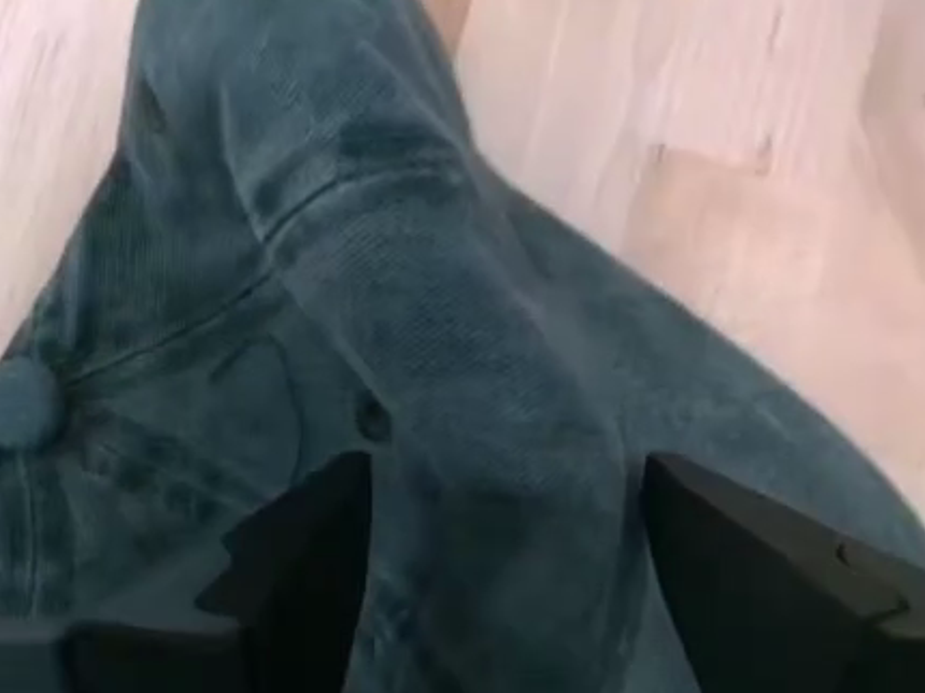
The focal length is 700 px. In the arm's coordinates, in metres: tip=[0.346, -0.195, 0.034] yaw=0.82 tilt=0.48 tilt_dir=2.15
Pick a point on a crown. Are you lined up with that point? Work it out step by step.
Crown: at (487, 405)
Spot straight below the gripper: (513, 488)
Offset right in the image: about -0.007 m
Offset up in the image: about 0.012 m
Image right, in the arm's axes = (cos(yaw), sin(yaw)) = (cos(0.82), sin(0.82)) = (0.682, 0.731)
Image up, in the arm's axes = (-sin(yaw), cos(yaw)) = (-0.731, 0.682)
Move = offset right * image right + offset up * image up = -0.007 * (0.682, 0.731) + 0.012 * (-0.731, 0.682) = (-0.014, 0.003) m
Target = tip + move = (0.346, -0.195) + (-0.014, 0.003) = (0.332, -0.192) m
Distance to move = sqrt((-0.014)^2 + 0.003^2) = 0.014 m
Lined up (within 0.02 m)? 0.014 < 0.02, so yes
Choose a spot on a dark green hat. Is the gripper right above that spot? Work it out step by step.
Dark green hat: at (403, 255)
Spot straight below the gripper: (513, 488)
Offset right in the image: about -0.019 m
Offset up in the image: about 0.032 m
Image right, in the arm's axes = (cos(yaw), sin(yaw)) = (cos(0.82), sin(0.82)) = (0.682, 0.731)
Image up, in the arm's axes = (-sin(yaw), cos(yaw)) = (-0.731, 0.682)
Move = offset right * image right + offset up * image up = -0.019 * (0.682, 0.731) + 0.032 * (-0.731, 0.682) = (-0.036, 0.008) m
Target = tip + move = (0.346, -0.195) + (-0.036, 0.008) = (0.310, -0.187) m
Distance to move = sqrt((-0.036)^2 + 0.008^2) = 0.037 m
Lined up (within 0.02 m)? 0.037 >= 0.02, so no
